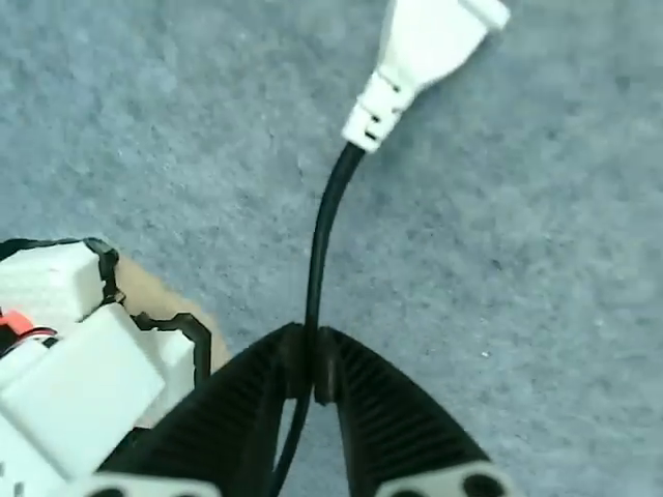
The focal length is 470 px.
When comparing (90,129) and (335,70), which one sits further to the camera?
(90,129)

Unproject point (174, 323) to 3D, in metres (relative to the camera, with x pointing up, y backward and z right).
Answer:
(-0.033, -0.209, -0.075)

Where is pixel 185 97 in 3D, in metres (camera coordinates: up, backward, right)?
(0.047, -0.147, -0.049)

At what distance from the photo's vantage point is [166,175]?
6.58 inches

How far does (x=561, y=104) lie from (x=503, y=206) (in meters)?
0.030

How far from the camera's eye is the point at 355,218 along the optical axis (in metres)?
0.149

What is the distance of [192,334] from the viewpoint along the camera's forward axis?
206mm

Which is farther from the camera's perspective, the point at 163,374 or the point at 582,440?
the point at 163,374

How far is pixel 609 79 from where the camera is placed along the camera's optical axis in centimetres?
10.7

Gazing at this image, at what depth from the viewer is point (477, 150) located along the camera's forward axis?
0.125 meters

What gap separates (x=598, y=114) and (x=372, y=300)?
0.089m

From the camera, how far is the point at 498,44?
0.111 metres

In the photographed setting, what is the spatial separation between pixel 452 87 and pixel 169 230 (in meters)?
0.118

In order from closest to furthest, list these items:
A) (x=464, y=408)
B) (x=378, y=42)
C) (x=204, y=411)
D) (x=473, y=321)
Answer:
(x=204, y=411) → (x=378, y=42) → (x=473, y=321) → (x=464, y=408)

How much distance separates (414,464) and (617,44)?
9.8 cm

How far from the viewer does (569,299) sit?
5.45 inches

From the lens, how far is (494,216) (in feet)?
0.437
